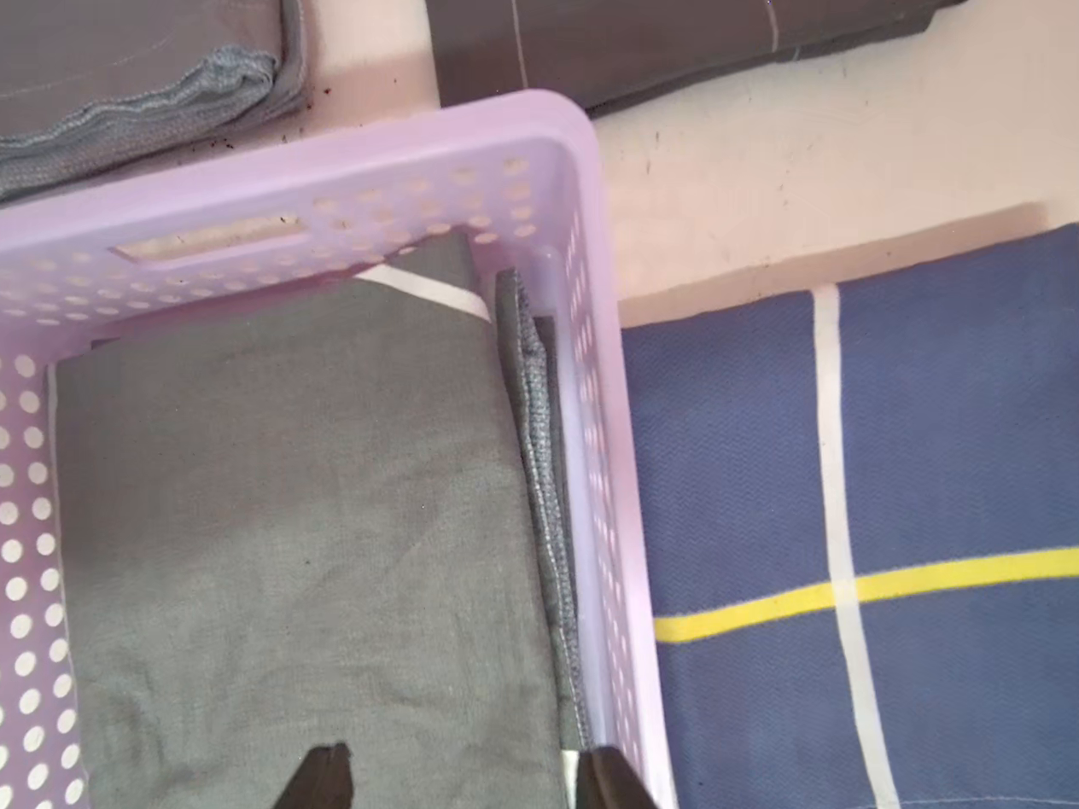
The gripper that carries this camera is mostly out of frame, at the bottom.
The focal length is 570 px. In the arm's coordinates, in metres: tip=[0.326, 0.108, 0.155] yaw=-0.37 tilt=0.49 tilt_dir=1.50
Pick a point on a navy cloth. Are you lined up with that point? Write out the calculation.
Navy cloth: pixel (970, 440)
Where the gripper would land: (534, 606)
Gap right in the picture ~ 0.150 m
Gap up in the picture ~ 0.057 m
Picture right, in the arm's axes = (cos(yaw), sin(yaw)) = (cos(-0.37), sin(-0.37)) = (0.932, -0.362)
Picture up, in the arm's axes = (-sin(yaw), cos(yaw)) = (0.362, 0.932)
Move = gap right * picture right + gap up * picture up = 0.150 * (0.932, -0.362) + 0.057 * (0.362, 0.932) = (0.160, -0.001) m
Target = tip + move = (0.326, 0.108) + (0.160, -0.001) = (0.486, 0.107) m
Length of the move = sqrt(0.160**2 + (-0.001)**2) = 0.160 m
Lined up (within 0.02 m)? 0.160 >= 0.02, so no
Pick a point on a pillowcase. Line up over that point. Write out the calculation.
Pillowcase: pixel (287, 521)
Where the gripper would land: (534, 606)
Gap right in the picture ~ -0.096 m
Gap up in the picture ~ 0.026 m
Picture right, in the arm's axes = (cos(yaw), sin(yaw)) = (cos(-0.37), sin(-0.37)) = (0.932, -0.362)
Picture up, in the arm's axes = (-sin(yaw), cos(yaw)) = (0.362, 0.932)
Move = gap right * picture right + gap up * picture up = -0.096 * (0.932, -0.362) + 0.026 * (0.362, 0.932) = (-0.080, 0.059) m
Target = tip + move = (0.326, 0.108) + (-0.080, 0.059) = (0.246, 0.167) m
Length of the move = sqrt((-0.080)**2 + 0.059**2) = 0.099 m
Already lined up (within 0.02 m)? 0.099 >= 0.02, so no
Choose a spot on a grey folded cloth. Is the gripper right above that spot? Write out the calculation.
Grey folded cloth: pixel (73, 61)
Where the gripper would land: (534, 606)
Gap right in the picture ~ -0.201 m
Gap up in the picture ~ 0.207 m
Picture right, in the arm's axes = (cos(yaw), sin(yaw)) = (cos(-0.37), sin(-0.37)) = (0.932, -0.362)
Picture up, in the arm's axes = (-sin(yaw), cos(yaw)) = (0.362, 0.932)
Move = gap right * picture right + gap up * picture up = -0.201 * (0.932, -0.362) + 0.207 * (0.362, 0.932) = (-0.112, 0.266) m
Target = tip + move = (0.326, 0.108) + (-0.112, 0.266) = (0.214, 0.374) m
Length of the move = sqrt((-0.112)**2 + 0.266**2) = 0.289 m
Lined up (within 0.02 m)? 0.289 >= 0.02, so no
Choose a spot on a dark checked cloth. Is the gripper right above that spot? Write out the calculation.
Dark checked cloth: pixel (658, 5)
Where the gripper would land: (534, 606)
Gap right in the picture ~ 0.044 m
Gap up in the picture ~ 0.209 m
Picture right, in the arm's axes = (cos(yaw), sin(yaw)) = (cos(-0.37), sin(-0.37)) = (0.932, -0.362)
Picture up, in the arm's axes = (-sin(yaw), cos(yaw)) = (0.362, 0.932)
Move = gap right * picture right + gap up * picture up = 0.044 * (0.932, -0.362) + 0.209 * (0.362, 0.932) = (0.117, 0.179) m
Target = tip + move = (0.326, 0.108) + (0.117, 0.179) = (0.443, 0.287) m
Length of the move = sqrt(0.117**2 + 0.179**2) = 0.214 m
Lined up (within 0.02 m)? 0.214 >= 0.02, so no
